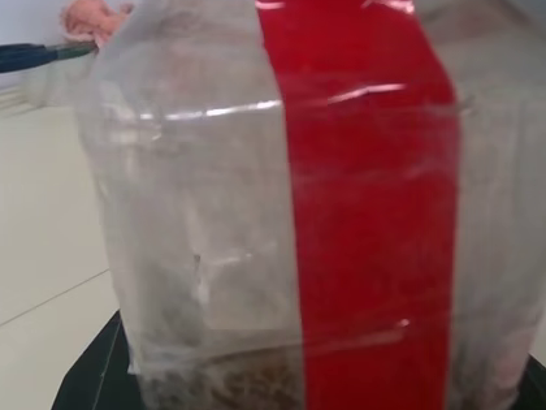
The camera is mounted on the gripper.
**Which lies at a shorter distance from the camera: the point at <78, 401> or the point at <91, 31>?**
point at <78, 401>

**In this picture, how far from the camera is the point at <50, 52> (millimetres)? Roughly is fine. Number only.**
537

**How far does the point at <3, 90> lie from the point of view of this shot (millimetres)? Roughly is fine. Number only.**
609

